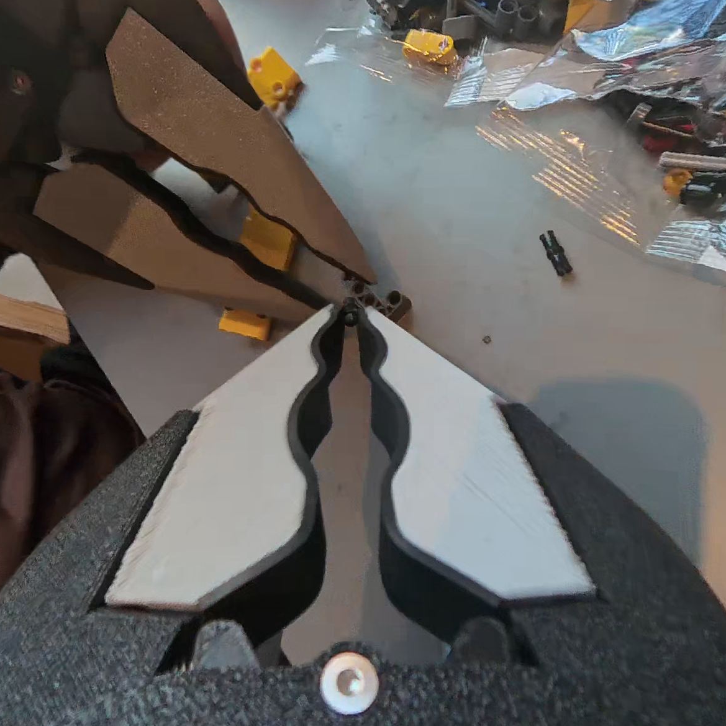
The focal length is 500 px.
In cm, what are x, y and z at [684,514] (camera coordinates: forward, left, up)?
(14.2, -8.9, -4.2)

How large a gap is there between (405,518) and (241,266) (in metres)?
0.113

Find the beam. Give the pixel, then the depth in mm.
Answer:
(394, 301), 202 mm

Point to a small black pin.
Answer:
(350, 315)

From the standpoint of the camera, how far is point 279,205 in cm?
15.4

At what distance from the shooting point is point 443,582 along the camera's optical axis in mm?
67

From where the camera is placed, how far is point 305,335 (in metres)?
0.120

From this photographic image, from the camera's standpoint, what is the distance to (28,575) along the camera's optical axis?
0.065 m

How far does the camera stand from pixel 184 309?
0.269 m

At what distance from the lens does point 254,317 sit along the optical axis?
0.226 m

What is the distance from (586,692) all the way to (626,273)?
0.141m

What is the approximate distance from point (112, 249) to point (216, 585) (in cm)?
12.8

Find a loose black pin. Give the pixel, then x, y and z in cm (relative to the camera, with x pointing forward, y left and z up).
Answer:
(556, 254), at (17.1, -6.5, 3.7)

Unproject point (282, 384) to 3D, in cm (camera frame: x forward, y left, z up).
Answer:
(10.2, 1.7, -0.4)

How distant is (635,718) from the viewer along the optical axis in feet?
0.163

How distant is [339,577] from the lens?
19.1 centimetres

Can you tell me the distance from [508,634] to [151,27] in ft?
0.530
